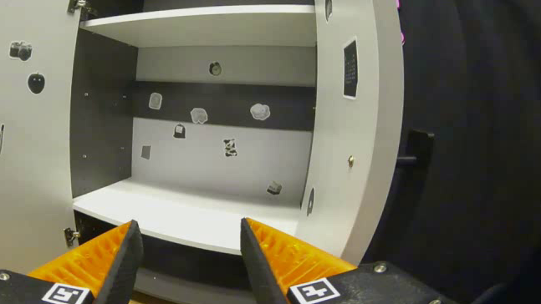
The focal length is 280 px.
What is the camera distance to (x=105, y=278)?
0.084m

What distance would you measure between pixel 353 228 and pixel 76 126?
0.475 m

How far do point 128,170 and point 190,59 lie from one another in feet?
1.118

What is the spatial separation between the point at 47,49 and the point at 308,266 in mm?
440

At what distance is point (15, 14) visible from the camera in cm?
18.7

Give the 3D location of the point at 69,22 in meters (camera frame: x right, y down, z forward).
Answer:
(-0.311, -0.229, 0.285)

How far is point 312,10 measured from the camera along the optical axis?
0.281 metres

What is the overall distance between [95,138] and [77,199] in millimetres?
152

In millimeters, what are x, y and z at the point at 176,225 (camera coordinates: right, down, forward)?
(-155, 154, 441)

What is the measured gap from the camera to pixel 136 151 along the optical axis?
1.895 ft

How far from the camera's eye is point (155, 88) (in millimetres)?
528

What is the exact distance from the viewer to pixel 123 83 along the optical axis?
0.484 meters

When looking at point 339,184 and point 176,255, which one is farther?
point 176,255

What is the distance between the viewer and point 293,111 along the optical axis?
0.529m

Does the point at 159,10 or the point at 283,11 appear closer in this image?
the point at 283,11

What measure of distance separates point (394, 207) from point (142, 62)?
30.43 inches

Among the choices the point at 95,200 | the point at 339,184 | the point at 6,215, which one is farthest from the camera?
the point at 95,200

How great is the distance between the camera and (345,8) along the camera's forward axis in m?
0.144

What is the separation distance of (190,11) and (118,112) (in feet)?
1.068

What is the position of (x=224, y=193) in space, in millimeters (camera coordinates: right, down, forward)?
(-100, 109, 603)

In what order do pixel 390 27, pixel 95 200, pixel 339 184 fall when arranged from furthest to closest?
pixel 95 200 > pixel 339 184 > pixel 390 27

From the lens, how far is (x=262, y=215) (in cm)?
53.4

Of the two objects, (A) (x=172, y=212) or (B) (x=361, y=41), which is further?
(A) (x=172, y=212)
